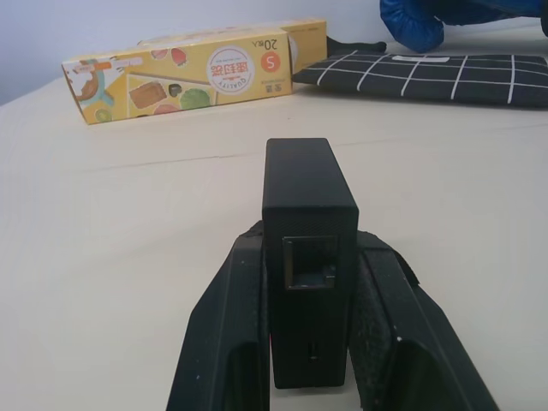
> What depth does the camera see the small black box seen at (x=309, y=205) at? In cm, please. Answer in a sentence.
Seen from the camera, the small black box seen at (x=309, y=205) lies at a depth of 6.8 cm.
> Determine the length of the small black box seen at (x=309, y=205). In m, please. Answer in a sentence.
The real-world length of the small black box seen at (x=309, y=205) comes to approximately 0.071 m.
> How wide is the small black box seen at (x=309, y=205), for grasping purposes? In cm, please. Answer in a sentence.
The small black box seen at (x=309, y=205) is roughly 1.9 cm across.
